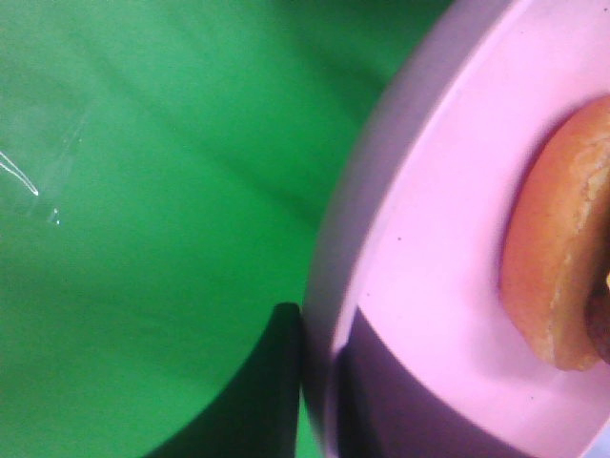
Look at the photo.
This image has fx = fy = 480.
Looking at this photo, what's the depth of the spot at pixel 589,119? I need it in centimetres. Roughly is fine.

Roughly 14 cm

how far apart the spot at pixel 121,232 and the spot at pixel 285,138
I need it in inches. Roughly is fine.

Roughly 4 in

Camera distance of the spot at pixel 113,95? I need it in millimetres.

Roughly 200 mm

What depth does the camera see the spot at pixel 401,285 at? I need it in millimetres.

Roughly 131 mm

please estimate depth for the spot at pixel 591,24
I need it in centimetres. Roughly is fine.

Roughly 12 cm

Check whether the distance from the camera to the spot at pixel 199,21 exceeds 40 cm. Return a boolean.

False

